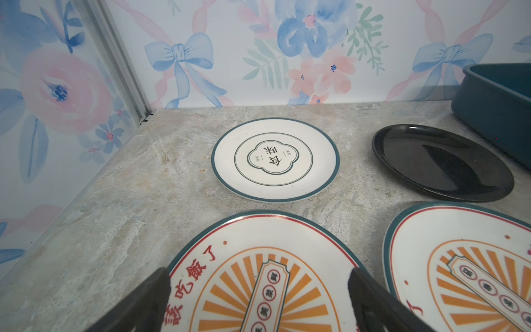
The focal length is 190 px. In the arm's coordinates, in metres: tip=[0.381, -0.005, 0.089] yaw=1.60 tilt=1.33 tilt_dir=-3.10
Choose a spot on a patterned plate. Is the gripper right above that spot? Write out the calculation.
Patterned plate: pixel (260, 272)
Spot straight below the gripper: (266, 317)
Error right in the picture ~ -0.004 m
Error up in the picture ~ 0.030 m
Picture right, in the arm's axes = (cos(yaw), sin(yaw)) = (cos(1.60), sin(1.60)) = (-0.029, 1.000)
Picture up, in the arm's axes = (-sin(yaw), cos(yaw)) = (-1.000, -0.029)
Move = error right * picture right + error up * picture up = -0.004 * (-0.029, 1.000) + 0.030 * (-1.000, -0.029) = (-0.030, -0.005) m
Goal = tip + move = (0.381, -0.005) + (-0.030, -0.005) = (0.351, -0.010) m
Length of the move = sqrt((-0.030)**2 + (-0.005)**2) = 0.030 m
Lined up (within 0.02 m)? 0.030 >= 0.02, so no
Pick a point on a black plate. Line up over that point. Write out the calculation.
Black plate: pixel (441, 163)
Spot straight below the gripper: (266, 317)
Error right in the picture ~ 0.246 m
Error up in the picture ~ 0.160 m
Picture right, in the arm's axes = (cos(yaw), sin(yaw)) = (cos(1.60), sin(1.60)) = (-0.029, 1.000)
Picture up, in the arm's axes = (-sin(yaw), cos(yaw)) = (-1.000, -0.029)
Move = error right * picture right + error up * picture up = 0.246 * (-0.029, 1.000) + 0.160 * (-1.000, -0.029) = (-0.167, 0.241) m
Goal = tip + move = (0.381, -0.005) + (-0.167, 0.241) = (0.214, 0.236) m
Length of the move = sqrt((-0.167)**2 + 0.241**2) = 0.293 m
Already lined up (within 0.02 m)? 0.293 >= 0.02, so no
